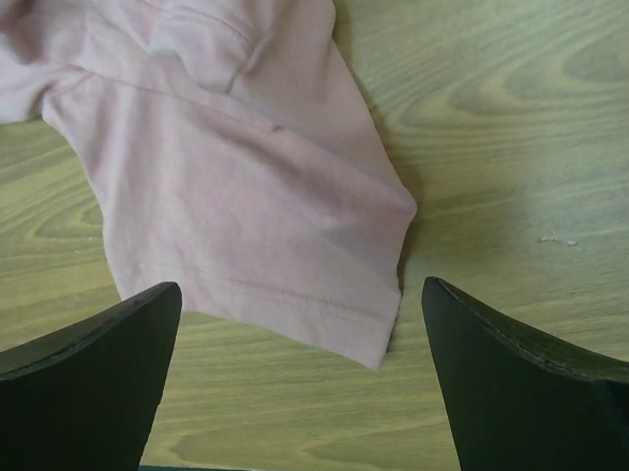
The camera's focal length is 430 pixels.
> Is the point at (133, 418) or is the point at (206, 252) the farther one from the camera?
point at (206, 252)
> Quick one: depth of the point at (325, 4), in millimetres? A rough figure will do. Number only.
174
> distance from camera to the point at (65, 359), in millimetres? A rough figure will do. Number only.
82
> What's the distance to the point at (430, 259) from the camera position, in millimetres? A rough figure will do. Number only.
192
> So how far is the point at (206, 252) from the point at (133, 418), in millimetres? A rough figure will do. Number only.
129
